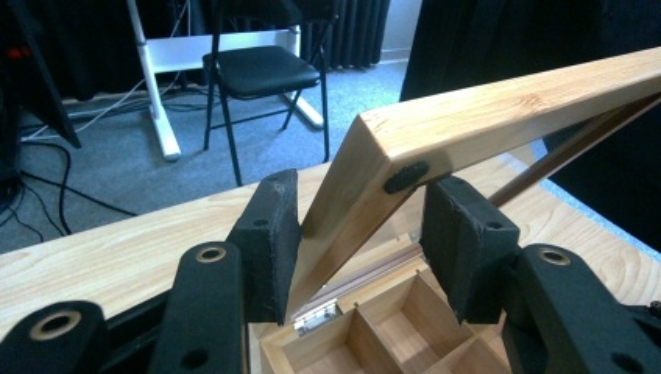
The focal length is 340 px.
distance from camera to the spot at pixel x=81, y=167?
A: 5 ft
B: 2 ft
A
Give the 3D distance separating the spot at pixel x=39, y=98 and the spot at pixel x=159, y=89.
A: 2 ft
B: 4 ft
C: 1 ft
A
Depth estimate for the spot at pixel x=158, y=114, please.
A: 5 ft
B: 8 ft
A
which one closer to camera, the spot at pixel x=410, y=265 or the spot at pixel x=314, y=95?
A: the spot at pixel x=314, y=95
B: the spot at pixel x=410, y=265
B
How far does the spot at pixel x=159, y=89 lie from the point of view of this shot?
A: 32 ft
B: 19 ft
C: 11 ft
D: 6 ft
D
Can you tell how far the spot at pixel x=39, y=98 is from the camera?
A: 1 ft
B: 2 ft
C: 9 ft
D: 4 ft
D
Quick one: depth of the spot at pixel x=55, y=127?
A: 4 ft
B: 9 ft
A
